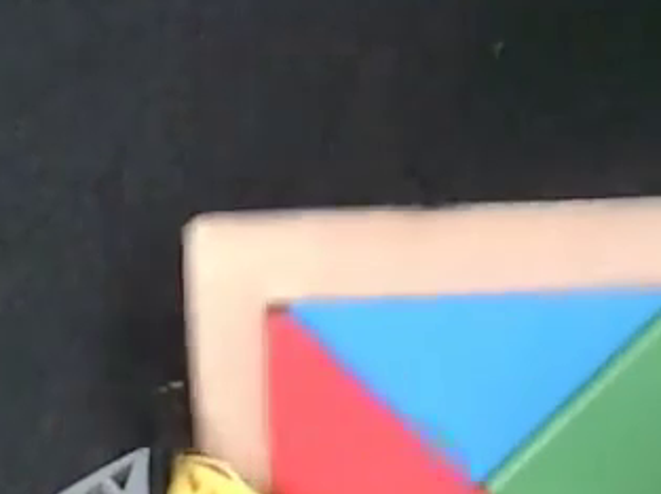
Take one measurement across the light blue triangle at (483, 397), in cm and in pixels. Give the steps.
Real size ≈ 2.4 cm
Edge pixels: (480, 294), (486, 475)
Size in the image = √((486 - 480)² + (475 - 294)²) = 181 px
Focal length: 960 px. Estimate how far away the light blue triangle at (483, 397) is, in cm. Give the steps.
Distance from the camera = focal length · real size / size in the image = 960 · 2.4 / 181 = 12.7 cm
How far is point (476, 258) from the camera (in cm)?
11.9
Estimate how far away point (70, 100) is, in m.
0.114
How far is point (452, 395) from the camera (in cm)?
12.3
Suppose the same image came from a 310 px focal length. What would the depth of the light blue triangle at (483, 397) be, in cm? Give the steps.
Distance from the camera = focal length · real size / size in the image = 310 · 2.4 / 181 = 4.1 cm
